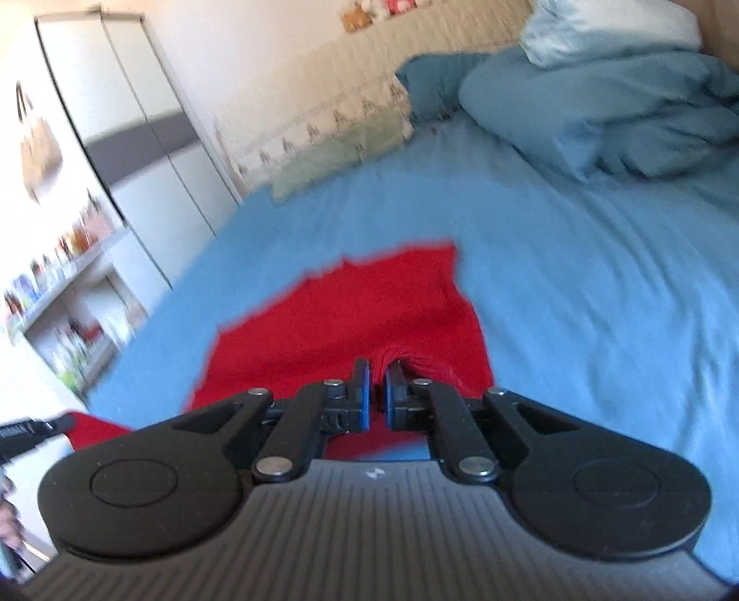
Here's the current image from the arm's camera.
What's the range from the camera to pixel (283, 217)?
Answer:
98.4 cm
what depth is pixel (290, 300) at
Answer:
57.8 cm
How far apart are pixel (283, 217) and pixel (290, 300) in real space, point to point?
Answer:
49.0 cm
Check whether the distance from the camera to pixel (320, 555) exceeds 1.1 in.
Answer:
yep
